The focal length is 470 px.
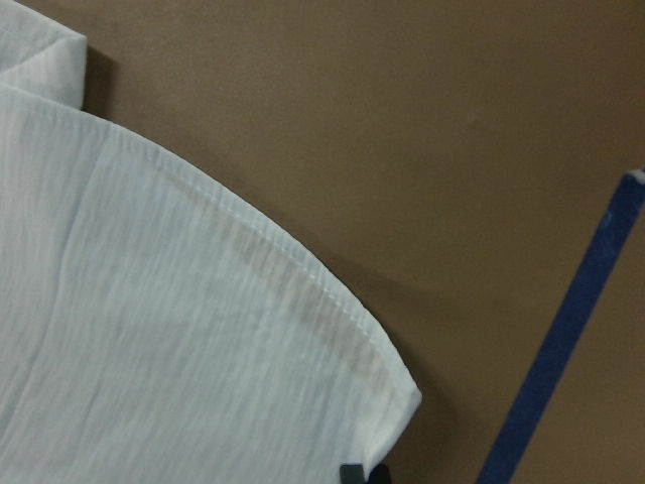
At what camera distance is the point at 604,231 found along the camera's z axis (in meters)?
0.160

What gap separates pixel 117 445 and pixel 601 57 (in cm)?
23.4

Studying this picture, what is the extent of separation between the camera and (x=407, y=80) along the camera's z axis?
175 millimetres

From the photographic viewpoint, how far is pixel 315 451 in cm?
16.9

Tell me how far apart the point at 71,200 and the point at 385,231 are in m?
0.133

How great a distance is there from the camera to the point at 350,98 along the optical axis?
17.9 cm

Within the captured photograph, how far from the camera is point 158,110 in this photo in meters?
0.195

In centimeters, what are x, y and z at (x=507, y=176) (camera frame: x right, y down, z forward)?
(6.6, -2.3, 16.7)

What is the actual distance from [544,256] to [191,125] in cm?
14.5

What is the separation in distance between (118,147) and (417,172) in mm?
123

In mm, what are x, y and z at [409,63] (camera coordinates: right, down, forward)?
(32, -67, 175)

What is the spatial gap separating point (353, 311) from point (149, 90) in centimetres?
12.5

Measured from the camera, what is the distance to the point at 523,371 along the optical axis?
0.164 metres

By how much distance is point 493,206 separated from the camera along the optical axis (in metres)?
0.167

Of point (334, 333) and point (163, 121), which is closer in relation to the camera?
point (334, 333)

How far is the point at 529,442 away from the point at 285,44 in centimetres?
17.3

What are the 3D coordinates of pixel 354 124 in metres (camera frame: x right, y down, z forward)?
(0.012, -0.044, 0.179)

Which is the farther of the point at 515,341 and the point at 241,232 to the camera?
the point at 241,232

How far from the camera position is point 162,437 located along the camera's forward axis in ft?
0.606

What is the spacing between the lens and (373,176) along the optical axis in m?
0.176
